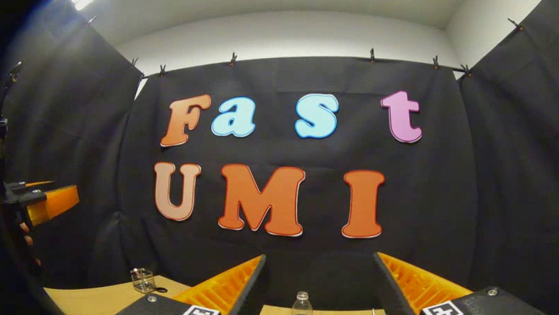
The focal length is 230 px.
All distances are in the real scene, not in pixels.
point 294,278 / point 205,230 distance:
39.4 cm
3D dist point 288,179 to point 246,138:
25.0 cm
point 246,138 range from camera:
89.2 cm
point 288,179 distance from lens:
80.9 cm
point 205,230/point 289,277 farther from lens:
point 205,230
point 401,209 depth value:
70.9 cm
